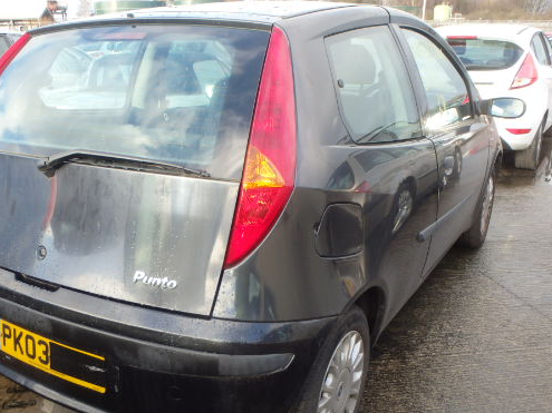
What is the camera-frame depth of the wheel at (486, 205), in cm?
378.1
